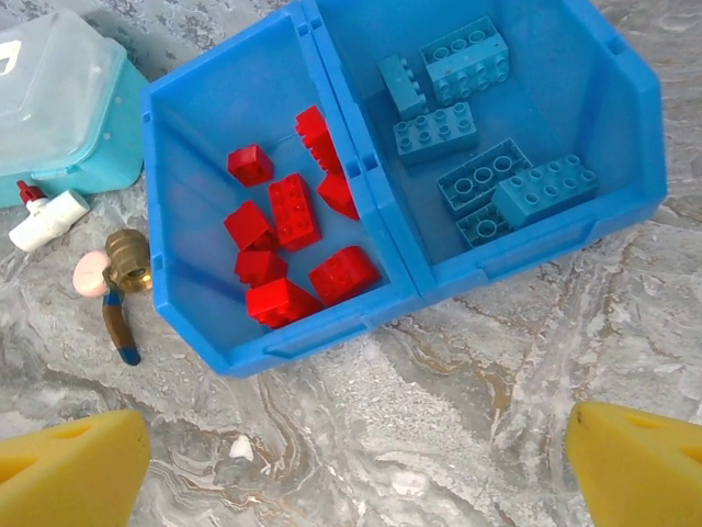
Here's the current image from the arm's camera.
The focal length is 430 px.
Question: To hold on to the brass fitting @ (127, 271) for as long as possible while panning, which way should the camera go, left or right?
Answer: Left.

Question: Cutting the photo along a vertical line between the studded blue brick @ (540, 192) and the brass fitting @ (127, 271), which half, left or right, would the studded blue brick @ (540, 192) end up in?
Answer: Right.

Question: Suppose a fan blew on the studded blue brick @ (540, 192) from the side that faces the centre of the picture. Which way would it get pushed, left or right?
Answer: Right.

